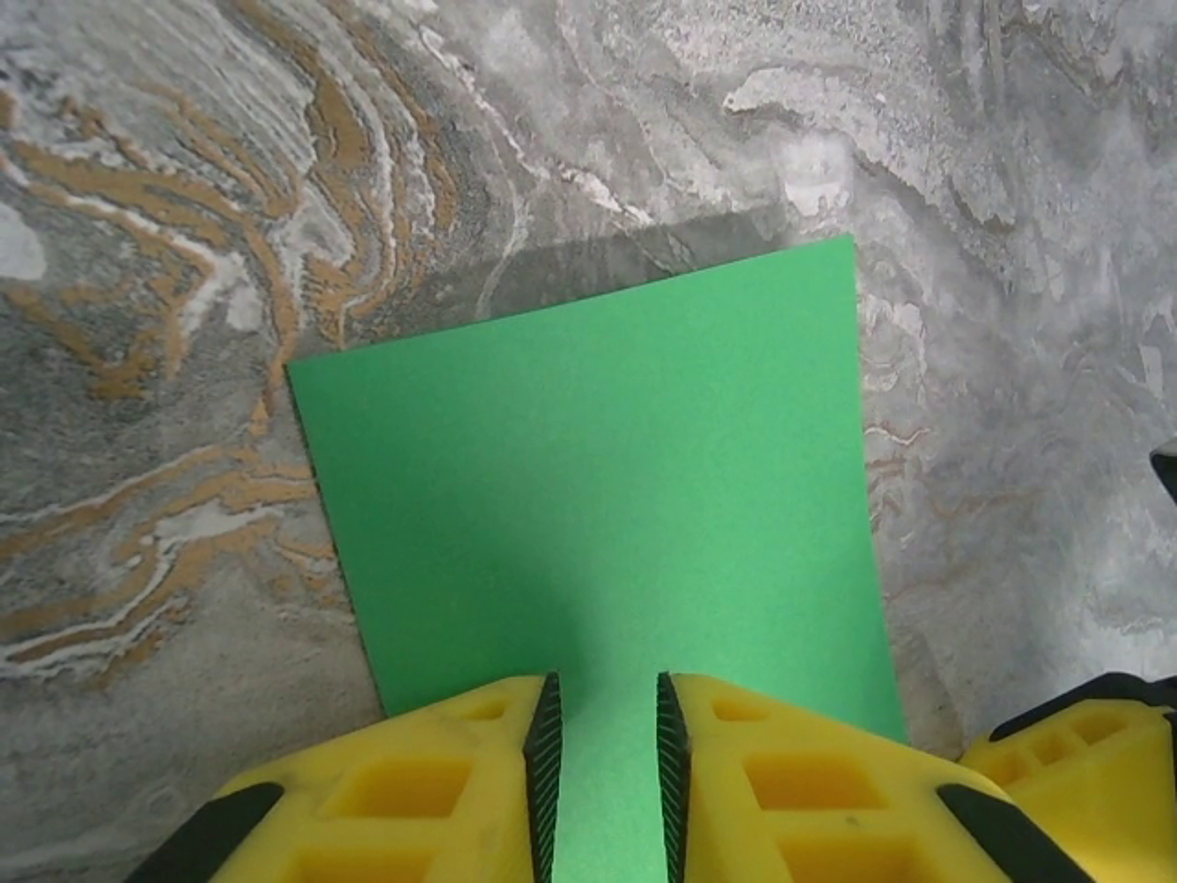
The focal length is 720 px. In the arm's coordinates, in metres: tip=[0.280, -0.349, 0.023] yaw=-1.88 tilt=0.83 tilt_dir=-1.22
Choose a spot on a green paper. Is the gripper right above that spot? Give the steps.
Green paper: pixel (607, 492)
Going straight down, the gripper lands at: (568, 698)
Error right in the image ≈ 0.004 m
Error up in the image ≈ 0.029 m
Image right, in the arm's axes = (cos(yaw), sin(yaw)) = (cos(-1.88), sin(-1.88)) = (-0.304, -0.953)
Image up, in the arm's axes = (-sin(yaw), cos(yaw)) = (0.953, -0.304)
Move = error right * image right + error up * image up = 0.004 * (-0.304, -0.953) + 0.029 * (0.953, -0.304) = (0.026, -0.013) m
New position = tip + move = (0.280, -0.349) + (0.026, -0.013) = (0.306, -0.362) m
Length of the move = sqrt(0.026^2 + (-0.013)^2) = 0.029 m
Lined up (within 0.02 m)? 0.029 >= 0.02, so no
